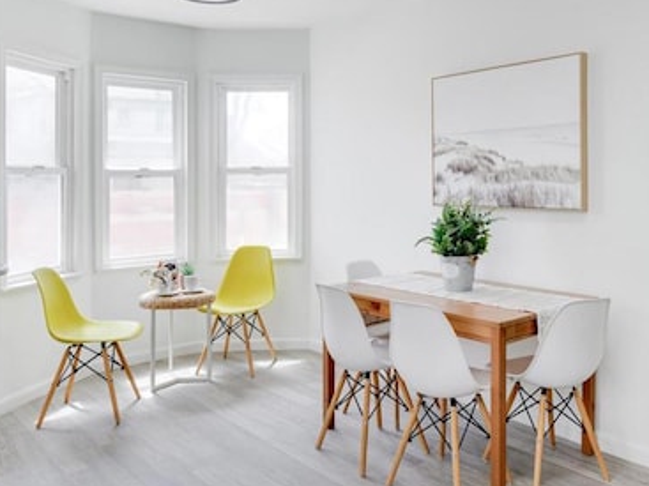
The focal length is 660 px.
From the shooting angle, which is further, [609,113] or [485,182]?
[485,182]

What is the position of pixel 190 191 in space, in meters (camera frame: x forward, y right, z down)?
(5.35, -1.04, -0.41)

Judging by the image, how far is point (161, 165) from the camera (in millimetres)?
5259

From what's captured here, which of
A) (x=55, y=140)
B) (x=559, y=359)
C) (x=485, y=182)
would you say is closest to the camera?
(x=559, y=359)

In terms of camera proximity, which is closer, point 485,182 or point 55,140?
point 485,182

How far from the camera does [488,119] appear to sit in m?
3.70

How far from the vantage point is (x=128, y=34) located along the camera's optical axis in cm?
498

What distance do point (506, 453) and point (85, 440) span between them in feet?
7.18

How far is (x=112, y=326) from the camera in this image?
14.0ft

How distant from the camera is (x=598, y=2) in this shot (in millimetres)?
3127

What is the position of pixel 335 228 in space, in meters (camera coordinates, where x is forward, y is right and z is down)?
(5.08, 0.09, -0.11)

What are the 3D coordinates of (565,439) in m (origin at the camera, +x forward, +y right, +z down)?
(3.46, 1.27, 1.03)

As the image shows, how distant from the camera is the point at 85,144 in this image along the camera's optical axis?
4839 mm

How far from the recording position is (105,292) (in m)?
5.07

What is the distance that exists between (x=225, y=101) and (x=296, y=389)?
236 centimetres

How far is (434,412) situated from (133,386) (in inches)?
73.1

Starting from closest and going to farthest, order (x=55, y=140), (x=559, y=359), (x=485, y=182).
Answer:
(x=559, y=359) < (x=485, y=182) < (x=55, y=140)

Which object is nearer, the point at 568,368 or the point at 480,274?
the point at 568,368

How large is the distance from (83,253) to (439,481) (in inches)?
120

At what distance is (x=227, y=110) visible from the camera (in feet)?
17.7

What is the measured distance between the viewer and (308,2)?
4418 mm

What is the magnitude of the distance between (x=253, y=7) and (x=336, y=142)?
113 cm

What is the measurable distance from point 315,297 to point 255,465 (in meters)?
2.12
